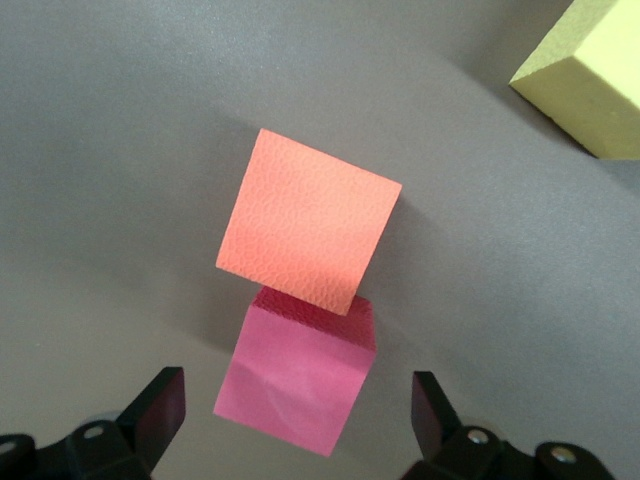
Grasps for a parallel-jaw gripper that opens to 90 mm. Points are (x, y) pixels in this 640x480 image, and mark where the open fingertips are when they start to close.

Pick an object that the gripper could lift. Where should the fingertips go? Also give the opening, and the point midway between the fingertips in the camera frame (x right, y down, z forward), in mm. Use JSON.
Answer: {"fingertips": [[231, 184], [391, 248]], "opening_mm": 82, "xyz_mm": [-6, -13, 185]}

